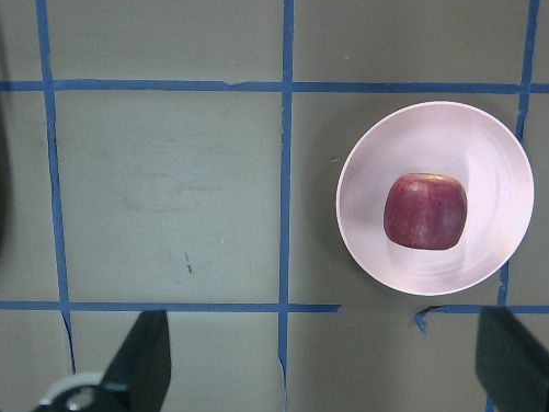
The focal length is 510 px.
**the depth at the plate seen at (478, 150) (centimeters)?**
50.9 cm

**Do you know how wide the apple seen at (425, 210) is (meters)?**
0.073 m

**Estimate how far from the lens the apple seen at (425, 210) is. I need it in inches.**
18.0 in

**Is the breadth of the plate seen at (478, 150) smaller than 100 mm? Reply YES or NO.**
NO

